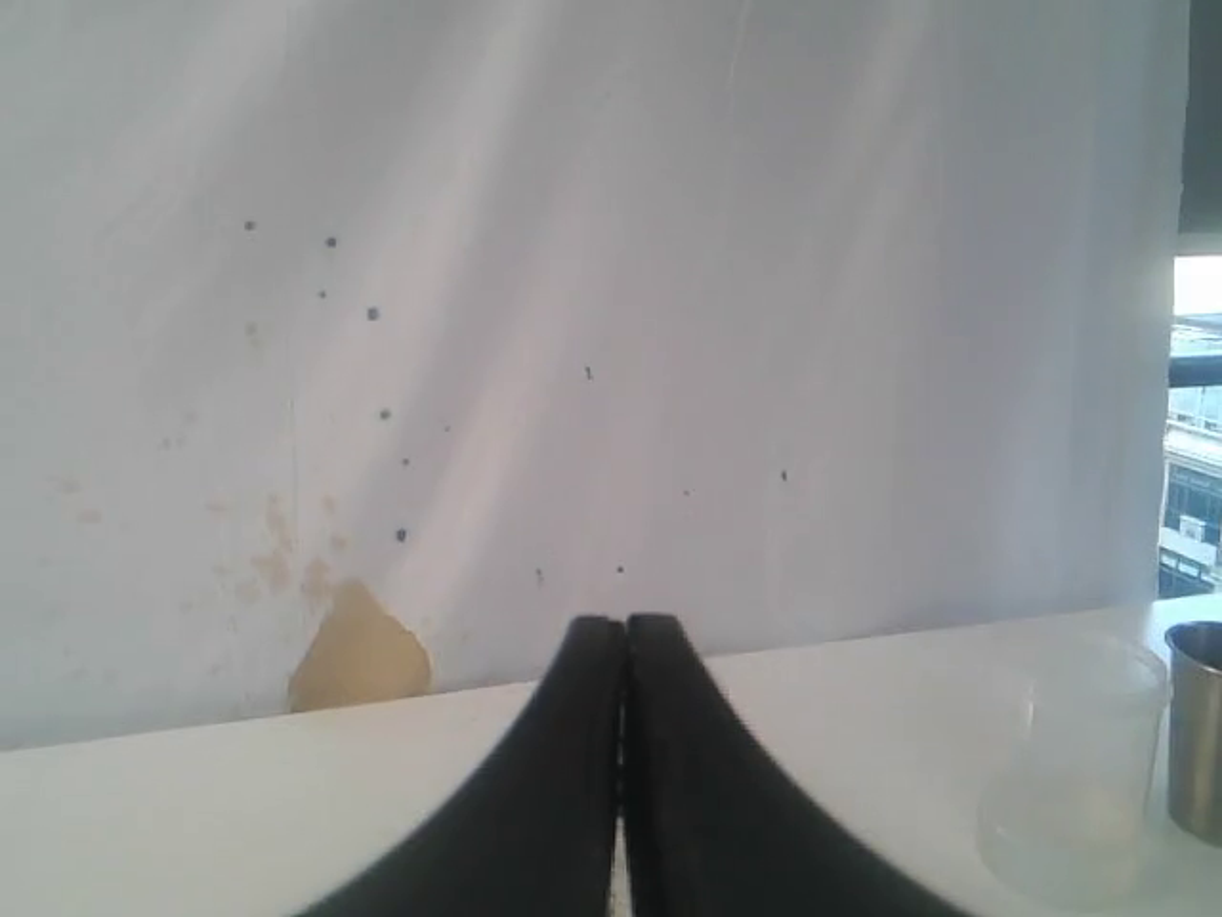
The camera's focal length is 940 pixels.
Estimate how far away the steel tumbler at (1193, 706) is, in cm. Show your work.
Real size: about 13.3 cm
Edges: (1193, 621), (1193, 833)
Size in pixels = 833 - 621 = 212 px
Depth = focal length * real size / size in pixels = 940 * 13.3 / 212 = 59.0 cm
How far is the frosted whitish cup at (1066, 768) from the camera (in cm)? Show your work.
Real size: about 7.7 cm
Edges: (1013, 758), (1150, 785)
Size in pixels = sqrt((1150 - 1013)^2 + (785 - 758)^2) = 140 px
Depth = focal length * real size / size in pixels = 940 * 7.7 / 140 = 51.7 cm
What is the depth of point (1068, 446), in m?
0.94
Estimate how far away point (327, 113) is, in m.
0.72
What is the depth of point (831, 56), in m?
0.81
